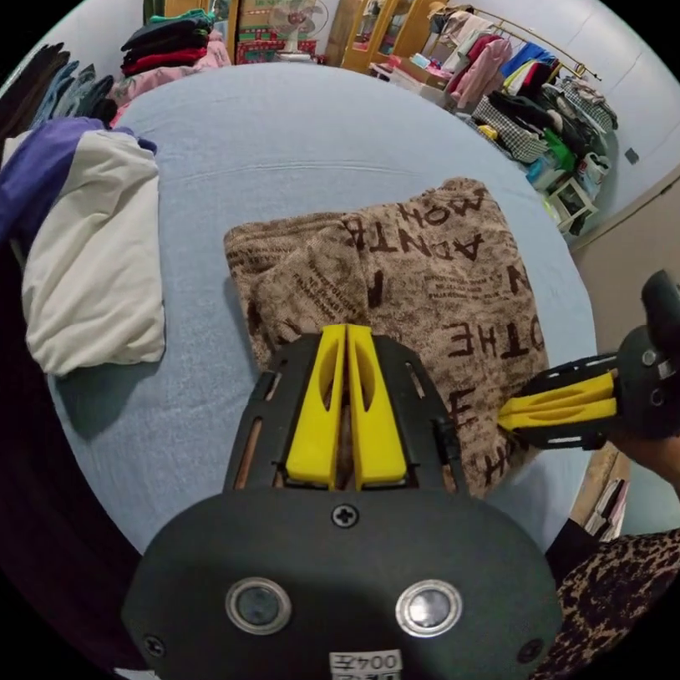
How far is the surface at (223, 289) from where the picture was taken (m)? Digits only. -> 0.199
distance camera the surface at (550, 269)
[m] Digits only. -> 0.343
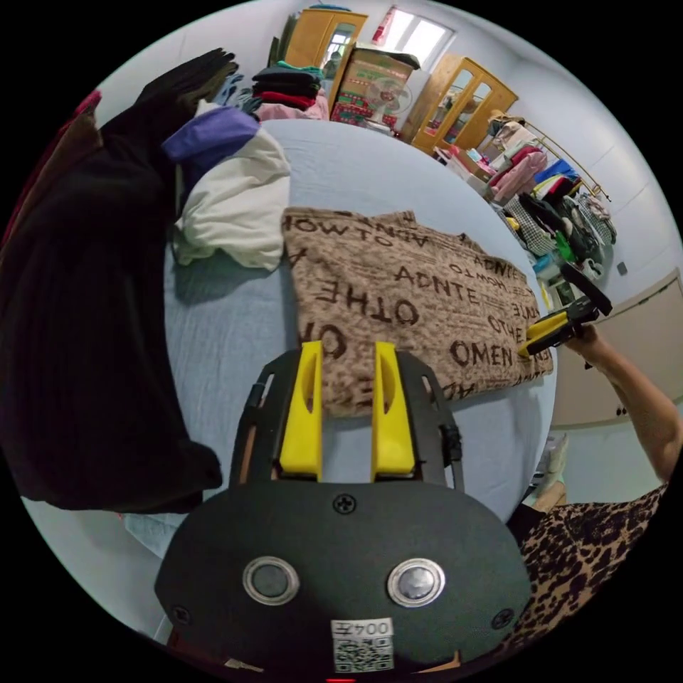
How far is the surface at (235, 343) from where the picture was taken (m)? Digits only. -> 0.226
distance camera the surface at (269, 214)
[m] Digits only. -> 0.243
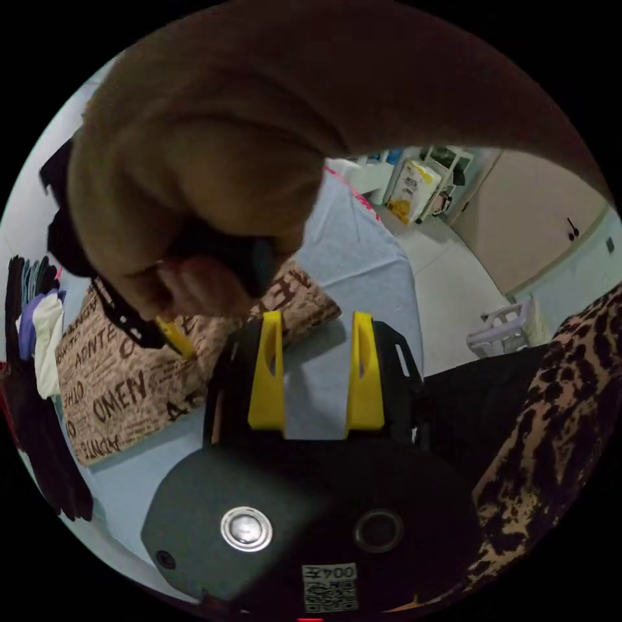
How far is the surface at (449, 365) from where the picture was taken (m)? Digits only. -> 1.017
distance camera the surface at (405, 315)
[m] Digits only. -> 0.243
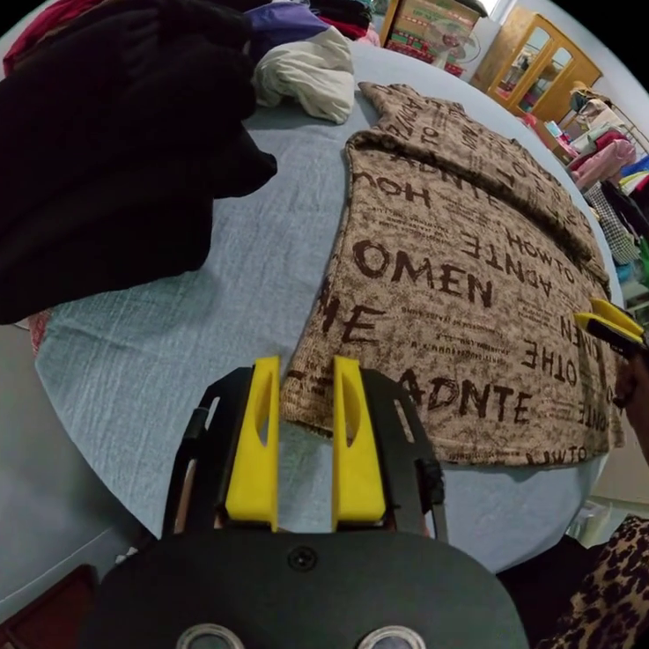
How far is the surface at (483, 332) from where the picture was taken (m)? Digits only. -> 0.231
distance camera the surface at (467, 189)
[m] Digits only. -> 0.302
